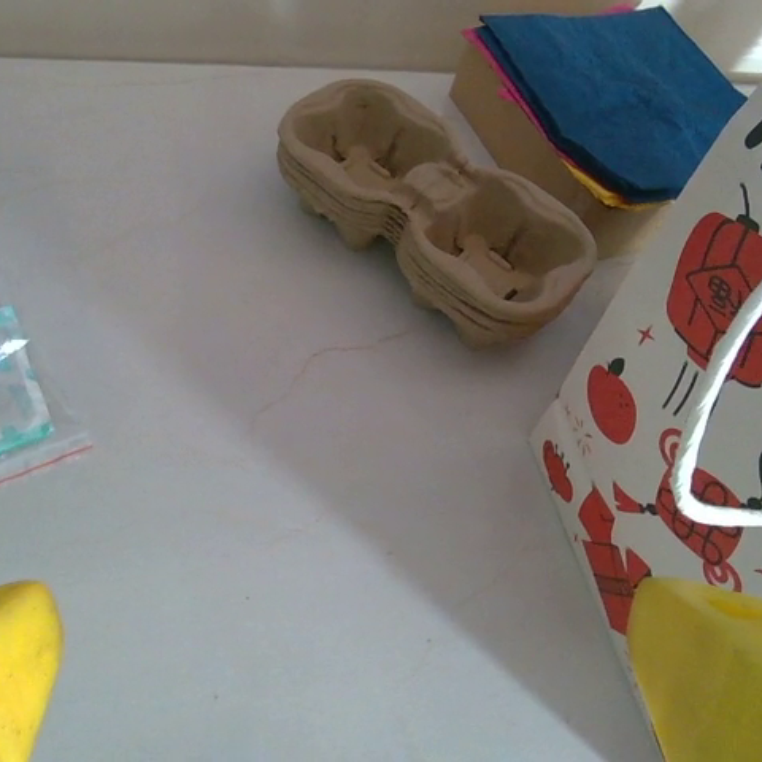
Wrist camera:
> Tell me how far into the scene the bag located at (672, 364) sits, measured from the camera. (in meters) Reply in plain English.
I'd estimate 0.258m.
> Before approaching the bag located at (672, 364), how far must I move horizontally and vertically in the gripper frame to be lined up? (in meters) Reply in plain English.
The gripper should go 0.139m to the right and 0.034m down.
